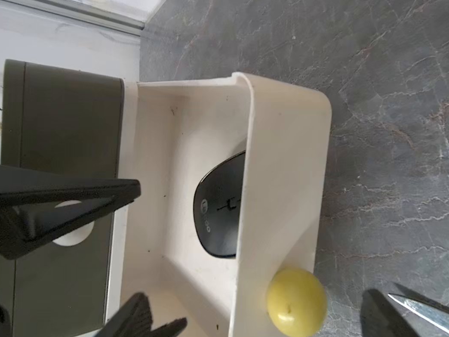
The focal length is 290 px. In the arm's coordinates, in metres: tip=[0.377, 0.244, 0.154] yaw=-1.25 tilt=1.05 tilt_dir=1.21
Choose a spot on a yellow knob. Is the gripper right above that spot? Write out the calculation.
Yellow knob: at (296, 308)
Spot straight below the gripper: (438, 252)
Gap right in the picture ≈ -0.015 m
Gap up in the picture ≈ -0.012 m
Picture right, in the arm's axes = (cos(yaw), sin(yaw)) = (cos(-1.25), sin(-1.25)) = (0.315, -0.949)
Picture up, in the arm's axes = (-sin(yaw), cos(yaw)) = (0.949, 0.315)
Move = gap right × picture right + gap up × picture up = -0.015 × (0.315, -0.949) + (-0.012) × (0.949, 0.315) = (-0.016, 0.010) m
Goal = tip + move = (0.377, 0.244) + (-0.016, 0.010) = (0.361, 0.254) m
Distance to move = √((-0.016)² + 0.010²) = 0.019 m
Lined up (within 0.02 m)? 0.019 < 0.02, so yes
